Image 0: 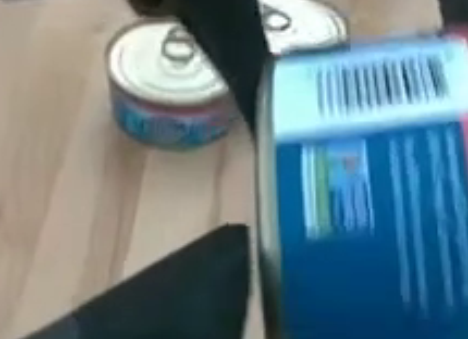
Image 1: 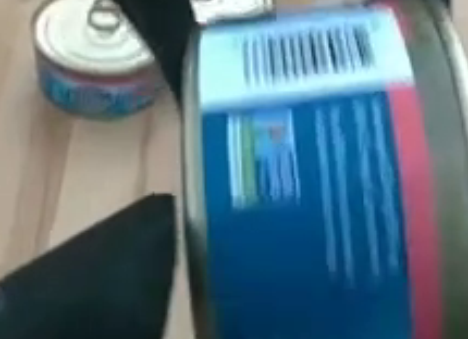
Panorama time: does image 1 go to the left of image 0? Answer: no
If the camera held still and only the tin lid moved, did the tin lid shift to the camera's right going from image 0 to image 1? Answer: no
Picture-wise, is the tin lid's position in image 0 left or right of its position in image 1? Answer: right
